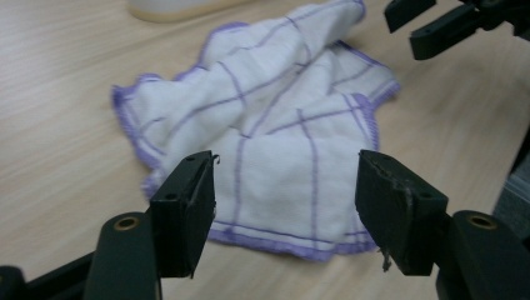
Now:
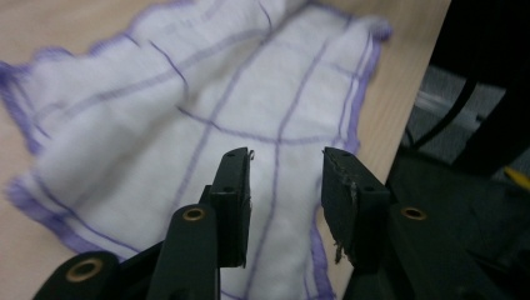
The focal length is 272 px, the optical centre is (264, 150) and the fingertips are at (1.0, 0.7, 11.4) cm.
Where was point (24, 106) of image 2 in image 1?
[132, 122]
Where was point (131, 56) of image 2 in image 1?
[207, 80]
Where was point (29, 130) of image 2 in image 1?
[137, 141]
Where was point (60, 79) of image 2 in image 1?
[158, 97]
